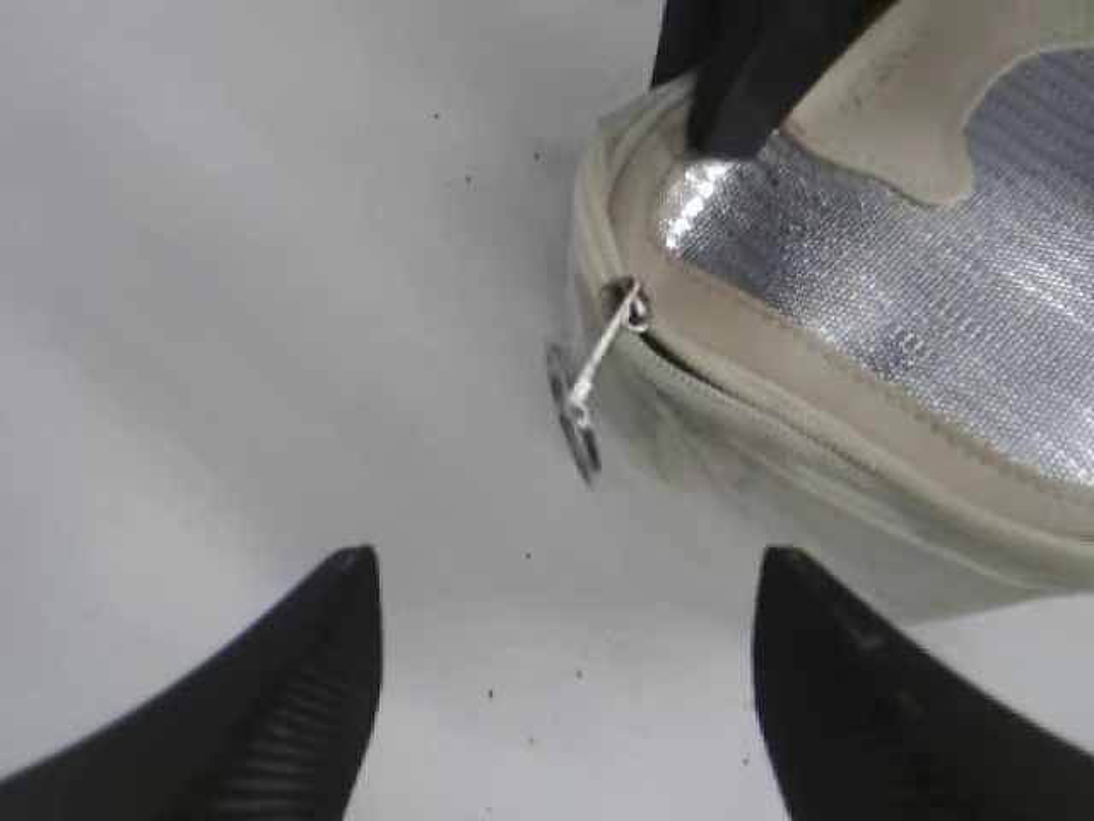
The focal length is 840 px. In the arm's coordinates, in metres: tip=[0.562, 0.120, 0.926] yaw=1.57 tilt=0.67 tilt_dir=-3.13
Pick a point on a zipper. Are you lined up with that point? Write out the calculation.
Zipper: at (802, 443)
Spot straight below the gripper: (563, 636)
Gap right in the image ≈ 0.044 m
Gap up in the image ≈ 0.034 m
Image right, in the arm's axes = (cos(yaw), sin(yaw)) = (cos(1.57), sin(1.57)) = (0.001, 1.000)
Image up, in the arm's axes = (-sin(yaw), cos(yaw)) = (-1.000, 0.001)
Move = gap right × image right + gap up × image up = 0.044 × (0.001, 1.000) + 0.034 × (-1.000, 0.001) = (-0.034, 0.044) m
Goal = tip + move = (0.562, 0.120) + (-0.034, 0.044) = (0.528, 0.164) m
Length of the move = √((-0.034)² + 0.044²) = 0.056 m
Lined up (within 0.02 m)? 0.056 ≥ 0.02, so no
